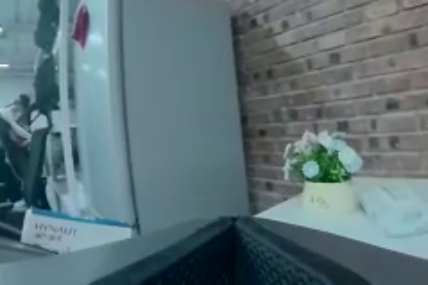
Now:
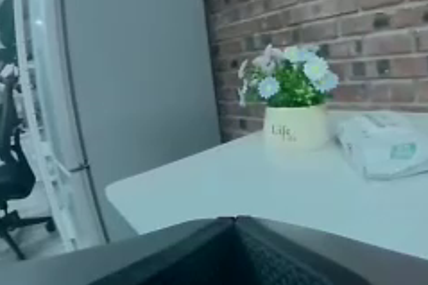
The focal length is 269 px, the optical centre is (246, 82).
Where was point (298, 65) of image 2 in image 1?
[332, 152]
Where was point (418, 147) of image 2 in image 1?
[423, 215]
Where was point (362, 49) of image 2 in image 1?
[376, 126]
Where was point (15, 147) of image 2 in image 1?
[42, 195]
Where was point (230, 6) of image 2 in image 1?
[259, 81]
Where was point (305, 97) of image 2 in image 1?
[338, 176]
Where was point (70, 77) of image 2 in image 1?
[128, 147]
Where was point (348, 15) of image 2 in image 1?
[364, 98]
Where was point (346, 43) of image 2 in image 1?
[363, 121]
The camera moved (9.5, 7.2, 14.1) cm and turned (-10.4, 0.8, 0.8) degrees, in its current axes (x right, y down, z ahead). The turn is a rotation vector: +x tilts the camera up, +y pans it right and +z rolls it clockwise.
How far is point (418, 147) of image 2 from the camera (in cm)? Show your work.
In image 1: (423, 215)
Lens distortion: too large to triangulate
Estimated depth ≈ 29.2 cm
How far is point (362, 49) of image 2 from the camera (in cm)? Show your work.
In image 1: (376, 126)
Lens distortion: too large to triangulate
Estimated depth ≈ 64.8 cm
